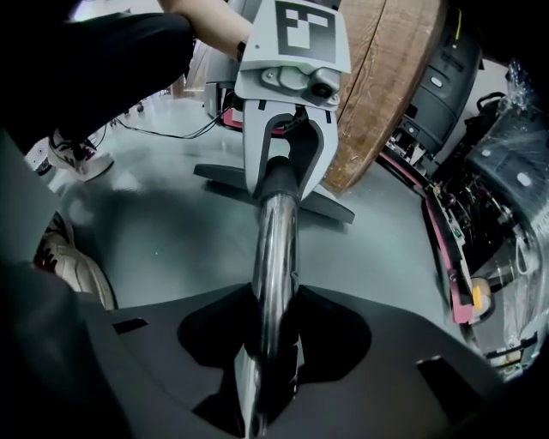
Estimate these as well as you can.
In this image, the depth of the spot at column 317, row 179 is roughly 144 mm.
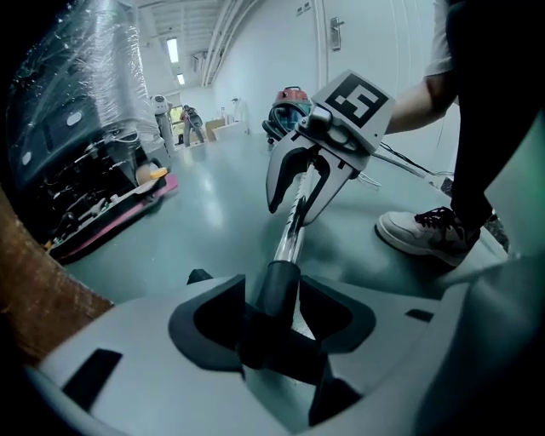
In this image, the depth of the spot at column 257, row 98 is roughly 1750 mm.
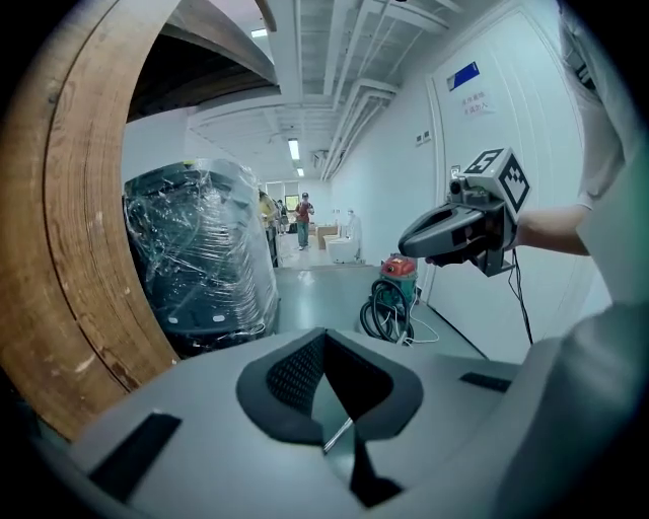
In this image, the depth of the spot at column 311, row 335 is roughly 99 mm.
